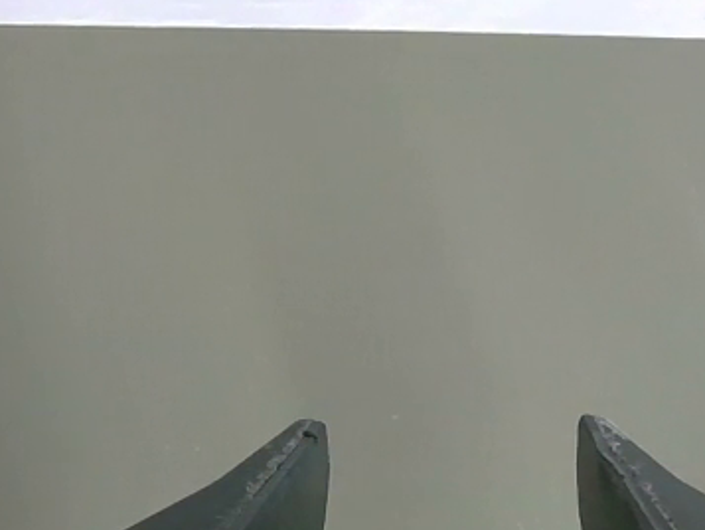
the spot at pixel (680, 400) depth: 509 millimeters
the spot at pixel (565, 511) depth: 447 millimeters
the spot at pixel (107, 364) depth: 403 millimeters
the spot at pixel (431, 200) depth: 512 millimeters
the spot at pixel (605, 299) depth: 525 millimeters
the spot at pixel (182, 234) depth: 447 millimeters
